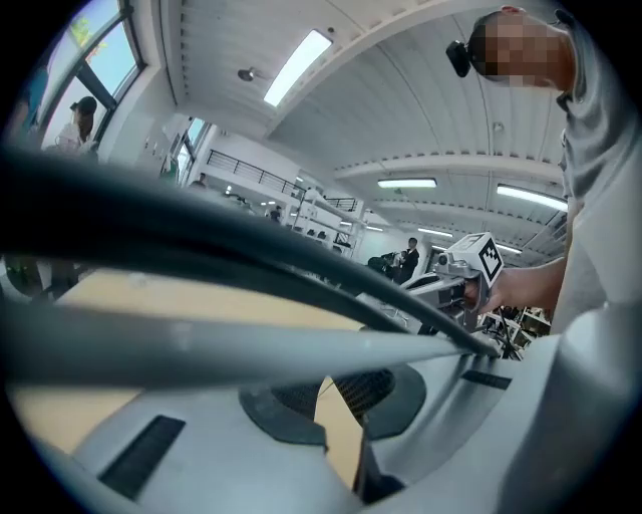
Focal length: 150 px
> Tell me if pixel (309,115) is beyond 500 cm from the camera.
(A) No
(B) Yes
(A) No
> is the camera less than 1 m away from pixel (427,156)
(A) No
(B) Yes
(A) No
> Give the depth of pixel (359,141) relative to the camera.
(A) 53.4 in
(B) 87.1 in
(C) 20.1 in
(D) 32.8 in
(B) 87.1 in
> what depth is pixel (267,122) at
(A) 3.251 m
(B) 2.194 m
(B) 2.194 m
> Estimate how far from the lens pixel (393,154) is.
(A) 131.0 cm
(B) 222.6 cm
(B) 222.6 cm
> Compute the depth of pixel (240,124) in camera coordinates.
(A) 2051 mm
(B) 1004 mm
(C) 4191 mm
(A) 2051 mm
